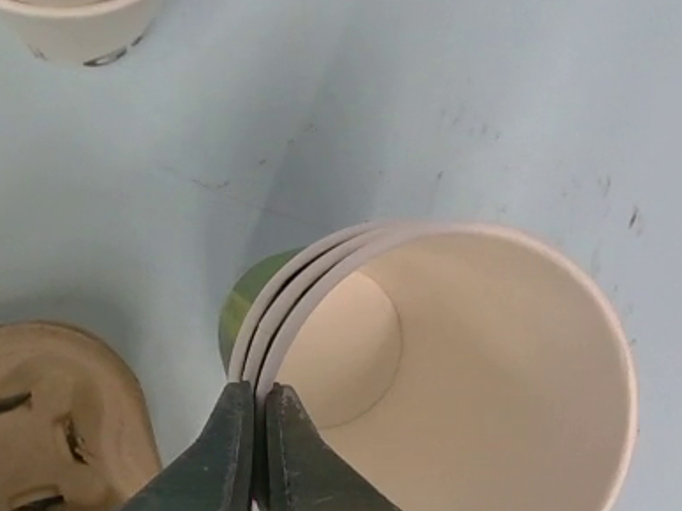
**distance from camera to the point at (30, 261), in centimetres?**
27.2 centimetres

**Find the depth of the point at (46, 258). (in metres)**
0.274 metres

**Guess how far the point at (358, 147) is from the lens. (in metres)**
0.312 metres

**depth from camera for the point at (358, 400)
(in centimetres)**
23.0 centimetres

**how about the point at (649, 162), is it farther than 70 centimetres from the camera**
No

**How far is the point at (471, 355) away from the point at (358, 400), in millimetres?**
48 millimetres

